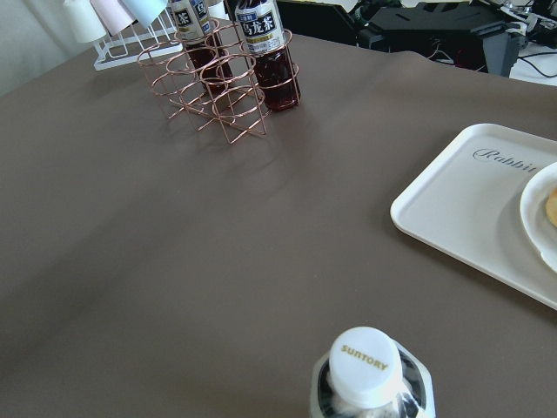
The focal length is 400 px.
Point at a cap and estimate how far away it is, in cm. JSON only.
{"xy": [364, 357], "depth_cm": 17.1}
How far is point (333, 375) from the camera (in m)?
0.17
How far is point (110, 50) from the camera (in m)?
1.05
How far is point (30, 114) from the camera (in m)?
0.91
